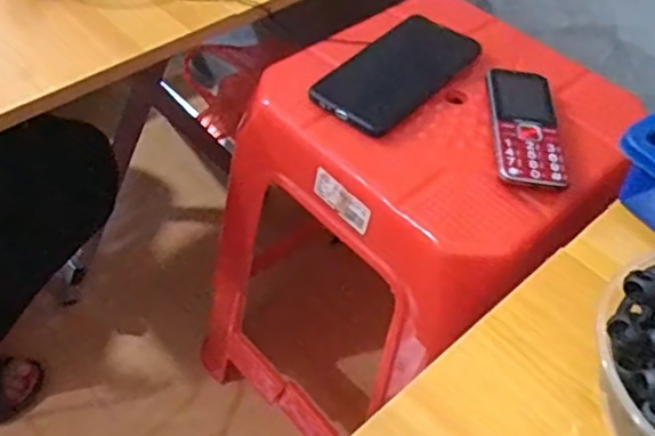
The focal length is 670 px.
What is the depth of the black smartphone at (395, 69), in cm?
58.4
